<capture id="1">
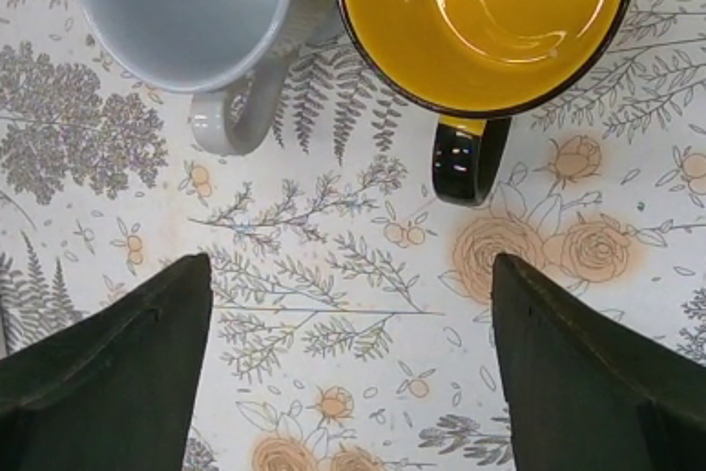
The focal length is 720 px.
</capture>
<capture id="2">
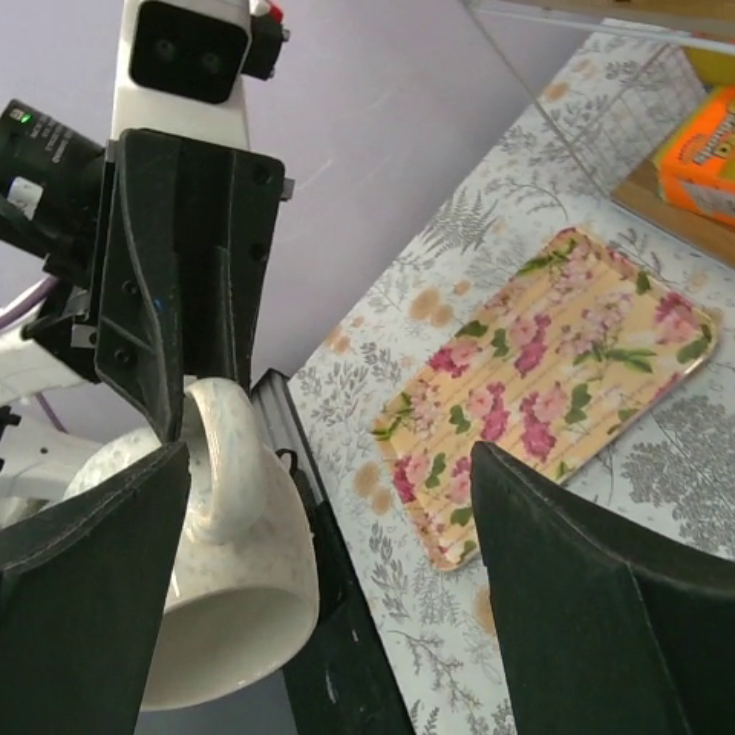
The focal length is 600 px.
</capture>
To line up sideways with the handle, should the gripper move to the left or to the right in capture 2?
left
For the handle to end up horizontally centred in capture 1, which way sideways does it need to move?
left
